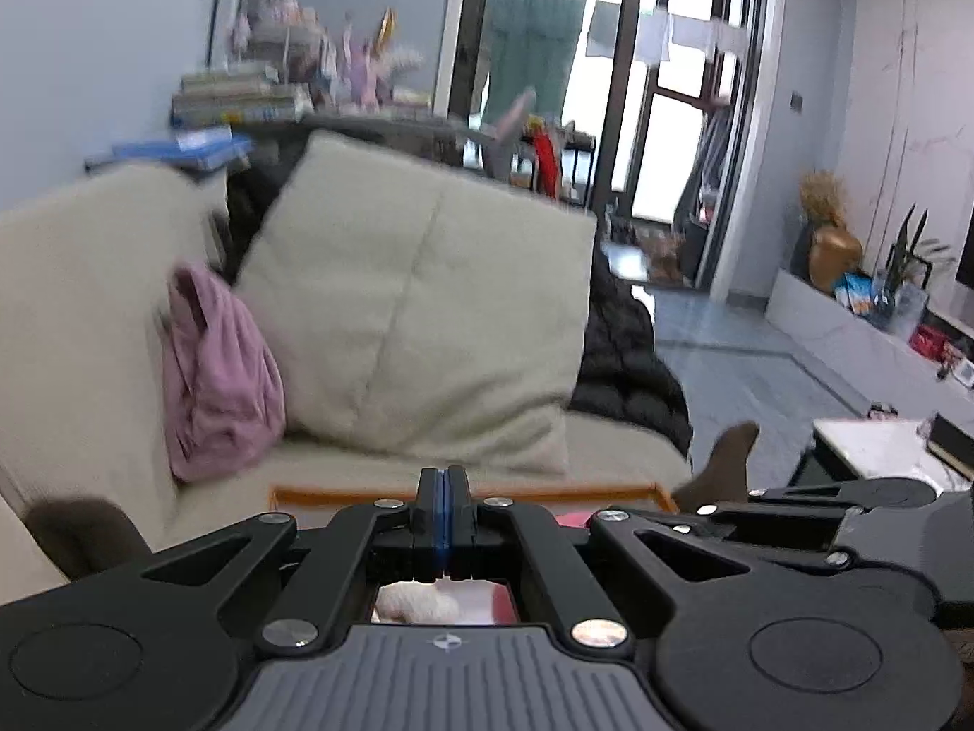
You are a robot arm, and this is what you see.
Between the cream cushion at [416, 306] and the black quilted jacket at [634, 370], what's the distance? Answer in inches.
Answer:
I'd say 13.7 inches.
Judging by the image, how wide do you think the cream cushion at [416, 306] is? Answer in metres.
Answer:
Looks like 0.431 metres.
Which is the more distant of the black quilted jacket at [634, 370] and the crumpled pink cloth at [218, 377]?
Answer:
Farther: the black quilted jacket
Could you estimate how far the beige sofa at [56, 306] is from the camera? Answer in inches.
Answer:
Its depth is about 14.8 inches.
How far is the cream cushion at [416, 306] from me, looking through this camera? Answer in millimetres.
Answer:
Somewhere near 598 millimetres.
